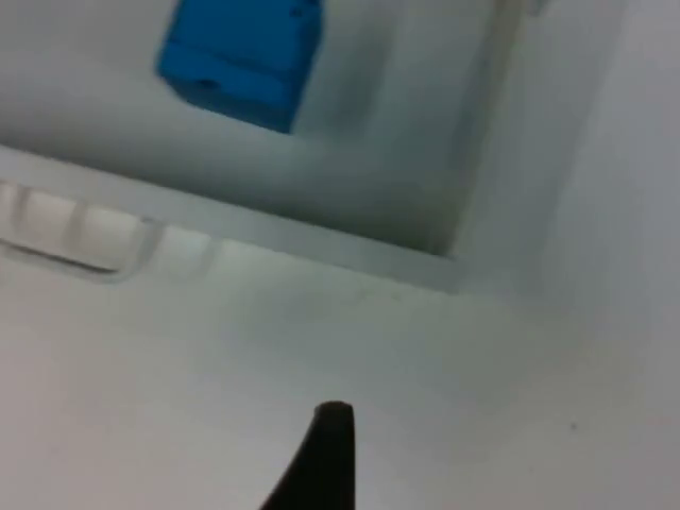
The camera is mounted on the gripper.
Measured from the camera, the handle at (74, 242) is 30.3 cm away.
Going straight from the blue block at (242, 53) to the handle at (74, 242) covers 12.7 cm.
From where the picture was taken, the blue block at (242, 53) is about 24.0 cm away.
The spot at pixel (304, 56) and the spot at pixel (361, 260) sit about 9.1 cm from each other.
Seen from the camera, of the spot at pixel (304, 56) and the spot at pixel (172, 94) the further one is the spot at pixel (172, 94).
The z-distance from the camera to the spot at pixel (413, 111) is 31.4 cm.
